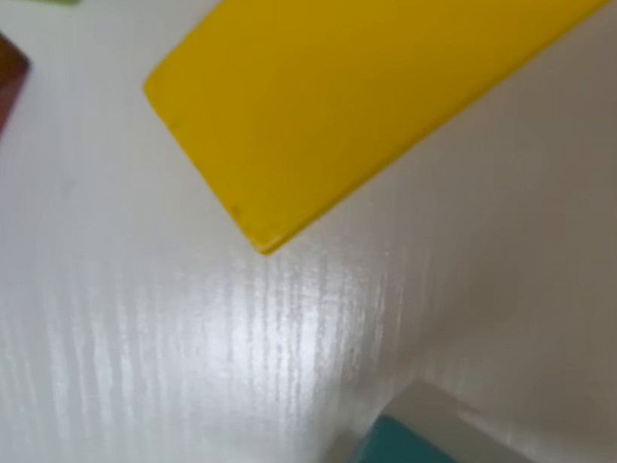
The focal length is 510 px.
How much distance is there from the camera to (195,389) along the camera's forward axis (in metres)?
0.115

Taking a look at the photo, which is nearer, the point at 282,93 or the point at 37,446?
the point at 282,93

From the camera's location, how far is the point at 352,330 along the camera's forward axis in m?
0.100

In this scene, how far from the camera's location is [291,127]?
3.02 inches

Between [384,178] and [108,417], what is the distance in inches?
3.21

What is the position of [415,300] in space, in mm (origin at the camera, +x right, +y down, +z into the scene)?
(21, 12, 94)

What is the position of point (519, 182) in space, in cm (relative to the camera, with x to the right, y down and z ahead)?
(3.6, -0.8, 8.1)

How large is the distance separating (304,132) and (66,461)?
10.0 cm

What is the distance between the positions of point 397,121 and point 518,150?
2.4 cm

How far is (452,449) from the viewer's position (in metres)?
0.098

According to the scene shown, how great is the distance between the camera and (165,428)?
0.395ft

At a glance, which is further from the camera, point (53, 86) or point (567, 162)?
point (53, 86)

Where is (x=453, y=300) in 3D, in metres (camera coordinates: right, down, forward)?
(0.027, 0.012, 0.091)

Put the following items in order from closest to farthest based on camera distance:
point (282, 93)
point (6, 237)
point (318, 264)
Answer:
point (282, 93), point (318, 264), point (6, 237)

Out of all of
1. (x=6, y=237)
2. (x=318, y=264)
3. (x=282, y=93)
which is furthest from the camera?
(x=6, y=237)

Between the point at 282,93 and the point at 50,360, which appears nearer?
the point at 282,93

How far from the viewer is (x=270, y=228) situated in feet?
0.269

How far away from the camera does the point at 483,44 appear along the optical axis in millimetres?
65

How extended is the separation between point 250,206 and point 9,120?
0.056m

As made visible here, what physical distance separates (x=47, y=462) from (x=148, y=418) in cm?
3.1

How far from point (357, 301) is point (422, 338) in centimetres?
1.4

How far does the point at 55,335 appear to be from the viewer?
12.2 cm

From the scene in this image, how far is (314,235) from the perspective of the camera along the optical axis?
9.7cm
